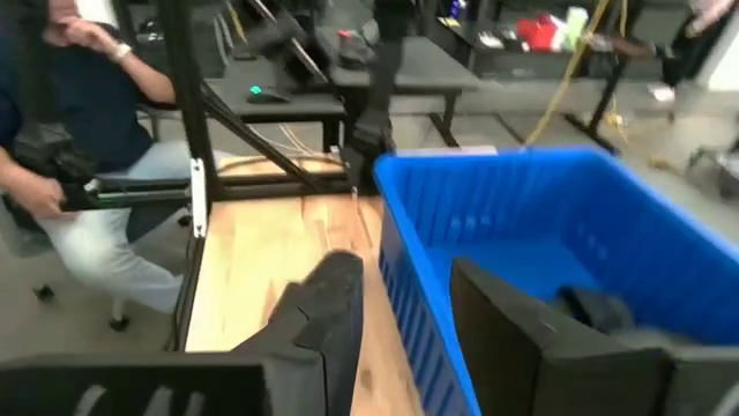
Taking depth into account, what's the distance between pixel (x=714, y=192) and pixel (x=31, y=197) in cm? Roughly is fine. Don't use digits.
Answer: Three hundred seventy-three centimetres.
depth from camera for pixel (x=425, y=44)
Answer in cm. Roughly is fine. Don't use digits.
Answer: One hundred forty-six centimetres.
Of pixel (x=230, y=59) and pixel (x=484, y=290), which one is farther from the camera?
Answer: Pixel (x=230, y=59).
